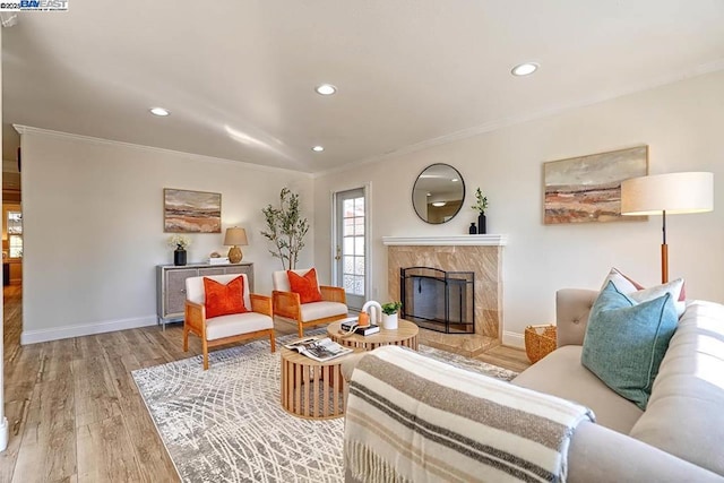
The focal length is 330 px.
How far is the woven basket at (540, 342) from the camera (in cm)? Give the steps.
Edge pixels: (533, 325), (533, 364)
Actual span ≈ 33.9 cm
Apparent span = 364 - 325 = 39 px
Depth = focal length · actual span / apparent span = 330 · 33.9 / 39 = 286.8 cm
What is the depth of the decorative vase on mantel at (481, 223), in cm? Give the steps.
Edge pixels: (481, 212), (482, 234)
Actual span ≈ 25.0 cm
Apparent span = √((482 - 481)² + (234 - 212)²) = 22 px
Depth = focal length · actual span / apparent span = 330 · 25.0 / 22 = 375.0 cm
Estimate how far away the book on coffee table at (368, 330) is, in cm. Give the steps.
Edge pixels: (354, 332), (380, 329)
Actual span ≈ 21.1 cm
Apparent span = √((380 - 354)² + (332 - 329)²) = 26 px
Depth = focal length · actual span / apparent span = 330 · 21.1 / 26 = 267.8 cm
